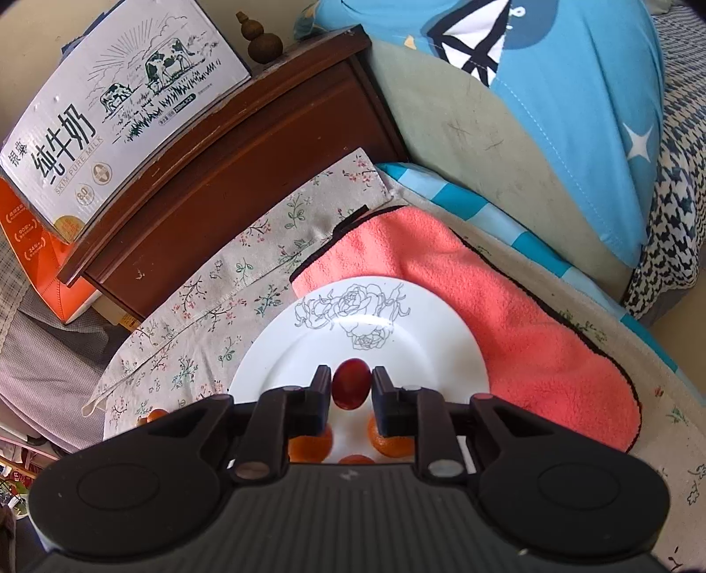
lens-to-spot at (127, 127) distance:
30.0 cm.
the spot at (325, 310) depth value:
25.8 cm.
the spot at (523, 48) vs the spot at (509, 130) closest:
The spot at (523, 48).
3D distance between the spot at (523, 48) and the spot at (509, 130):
7.2 cm.
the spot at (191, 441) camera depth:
6.2 cm.
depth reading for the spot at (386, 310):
22.8 cm.
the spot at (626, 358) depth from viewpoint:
14.5 cm.
